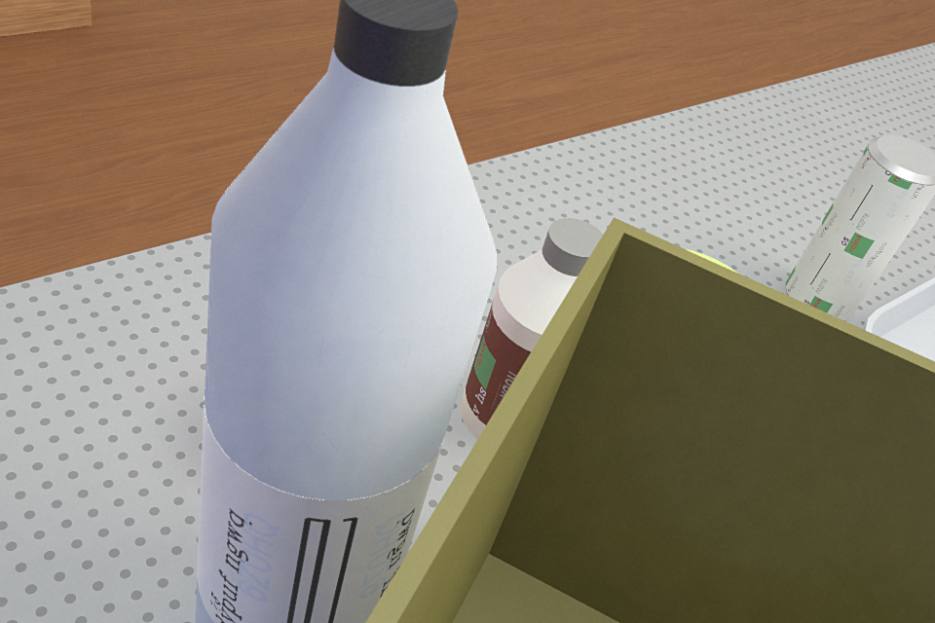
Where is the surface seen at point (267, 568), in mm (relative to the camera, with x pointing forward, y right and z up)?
(347, -73, -93)

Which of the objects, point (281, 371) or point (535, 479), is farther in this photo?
point (535, 479)

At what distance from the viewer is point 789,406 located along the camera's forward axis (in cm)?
36.2

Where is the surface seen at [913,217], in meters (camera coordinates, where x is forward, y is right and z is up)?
(0.633, 0.295, 0.062)

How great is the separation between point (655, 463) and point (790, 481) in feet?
0.181

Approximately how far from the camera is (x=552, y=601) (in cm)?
48.2

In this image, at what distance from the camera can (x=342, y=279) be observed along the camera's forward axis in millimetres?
259

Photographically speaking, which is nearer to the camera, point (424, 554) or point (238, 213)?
point (424, 554)

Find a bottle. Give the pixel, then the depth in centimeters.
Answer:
[338, 329], 26.3 centimeters

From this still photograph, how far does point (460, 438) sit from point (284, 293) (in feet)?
0.987

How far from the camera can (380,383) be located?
27.9 centimetres

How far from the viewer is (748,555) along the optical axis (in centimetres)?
41.6

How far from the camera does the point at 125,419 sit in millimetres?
509

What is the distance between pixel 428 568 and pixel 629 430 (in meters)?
0.189

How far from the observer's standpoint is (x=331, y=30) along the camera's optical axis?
2.326m

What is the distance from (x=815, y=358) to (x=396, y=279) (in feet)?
0.554

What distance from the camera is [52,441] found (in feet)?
1.607

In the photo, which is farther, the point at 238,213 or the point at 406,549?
the point at 406,549
